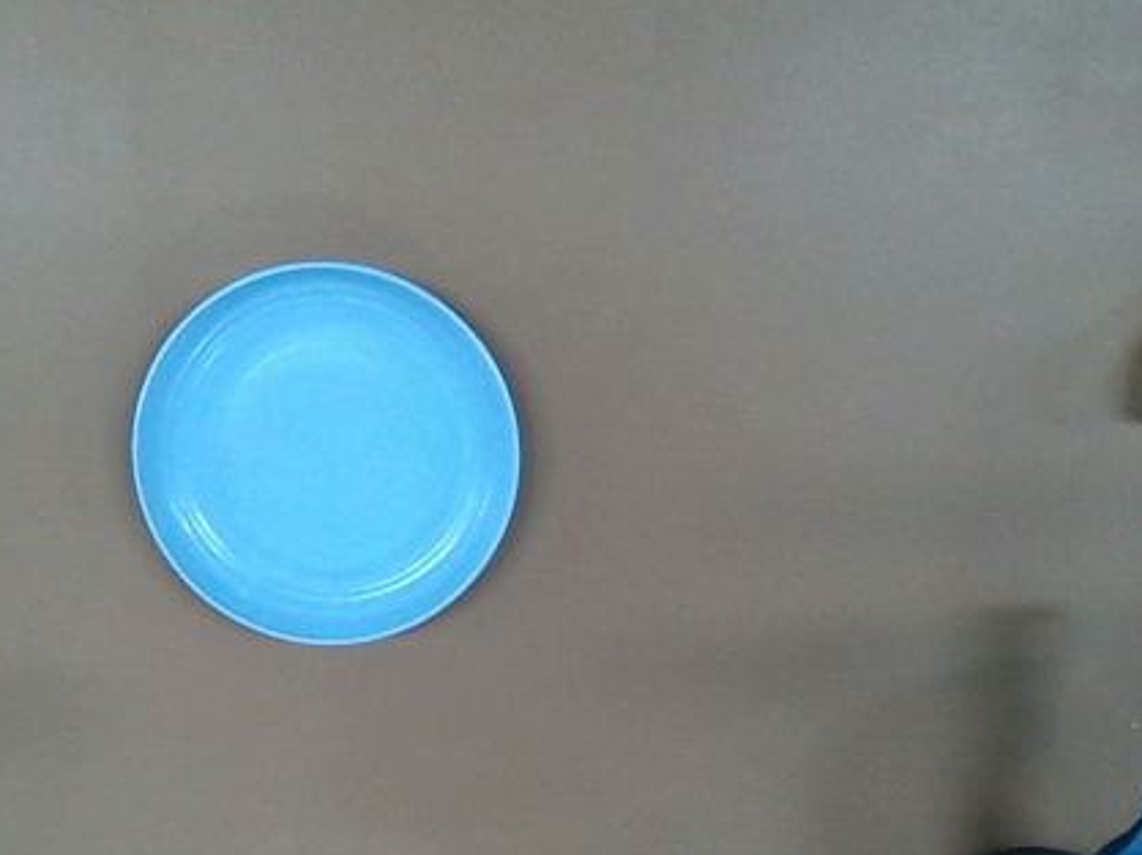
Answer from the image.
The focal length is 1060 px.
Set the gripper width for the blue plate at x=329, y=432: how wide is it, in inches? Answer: Best guess: 7.9 in.
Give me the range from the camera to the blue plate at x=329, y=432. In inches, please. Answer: The camera is 22.0 in from the blue plate at x=329, y=432.
